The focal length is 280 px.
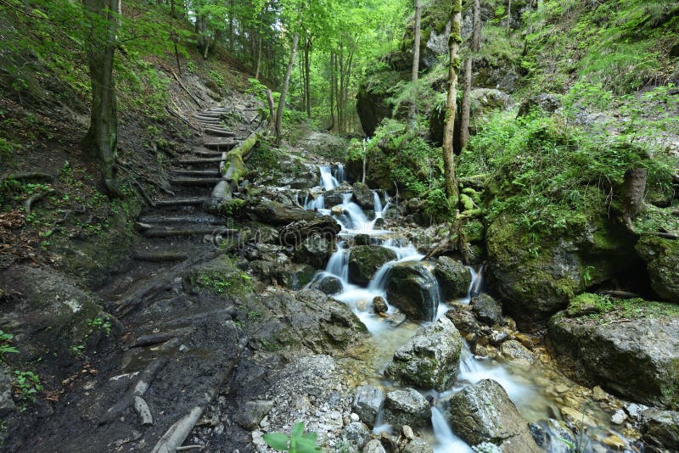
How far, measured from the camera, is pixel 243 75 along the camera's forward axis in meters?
23.1

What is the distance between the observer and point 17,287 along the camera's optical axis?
10.7 feet

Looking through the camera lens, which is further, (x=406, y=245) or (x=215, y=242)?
(x=406, y=245)

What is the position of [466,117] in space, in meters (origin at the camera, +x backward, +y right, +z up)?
(-10.27, 4.63, 3.98)

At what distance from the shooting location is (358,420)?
11.4 feet

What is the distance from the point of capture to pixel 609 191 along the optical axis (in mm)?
5156

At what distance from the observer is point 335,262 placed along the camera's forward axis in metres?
7.48

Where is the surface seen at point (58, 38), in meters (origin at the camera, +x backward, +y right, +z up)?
(-4.44, -4.43, 2.97)

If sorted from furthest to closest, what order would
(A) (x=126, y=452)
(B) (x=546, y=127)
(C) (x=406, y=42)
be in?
1. (C) (x=406, y=42)
2. (B) (x=546, y=127)
3. (A) (x=126, y=452)

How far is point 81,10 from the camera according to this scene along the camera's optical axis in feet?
12.3

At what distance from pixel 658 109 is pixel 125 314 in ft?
34.1

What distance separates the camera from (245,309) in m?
4.80

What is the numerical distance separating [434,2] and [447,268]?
1760 cm

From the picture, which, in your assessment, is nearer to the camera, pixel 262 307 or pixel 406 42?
pixel 262 307

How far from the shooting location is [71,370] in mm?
3055

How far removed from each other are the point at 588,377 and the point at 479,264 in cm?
293

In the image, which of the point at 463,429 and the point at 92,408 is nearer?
the point at 92,408

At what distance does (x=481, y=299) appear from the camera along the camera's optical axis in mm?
5965

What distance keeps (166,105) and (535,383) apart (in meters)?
14.3

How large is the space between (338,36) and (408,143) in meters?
9.57

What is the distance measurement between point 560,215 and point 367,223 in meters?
5.98

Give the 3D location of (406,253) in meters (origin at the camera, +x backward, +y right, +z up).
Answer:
(-7.92, 1.88, -0.75)

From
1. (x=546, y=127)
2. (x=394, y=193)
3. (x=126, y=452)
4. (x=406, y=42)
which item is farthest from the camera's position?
(x=406, y=42)
